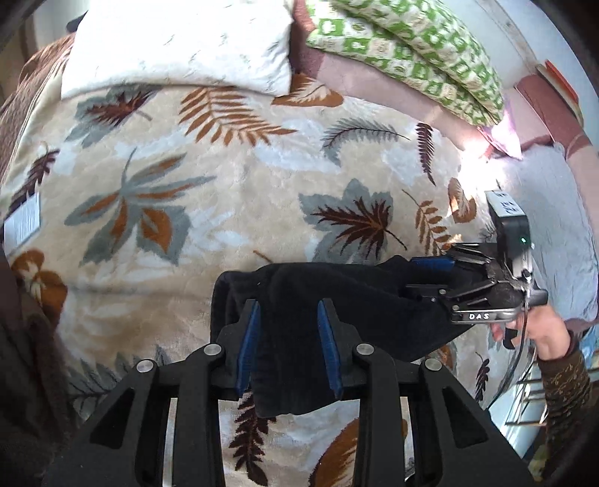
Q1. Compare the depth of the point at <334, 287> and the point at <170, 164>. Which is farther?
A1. The point at <170, 164>.

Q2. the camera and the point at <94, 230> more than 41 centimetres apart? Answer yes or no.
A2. No.

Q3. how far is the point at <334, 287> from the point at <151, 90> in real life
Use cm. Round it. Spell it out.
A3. Thirty-seven centimetres.

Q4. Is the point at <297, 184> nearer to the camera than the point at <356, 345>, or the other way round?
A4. The point at <356, 345>.

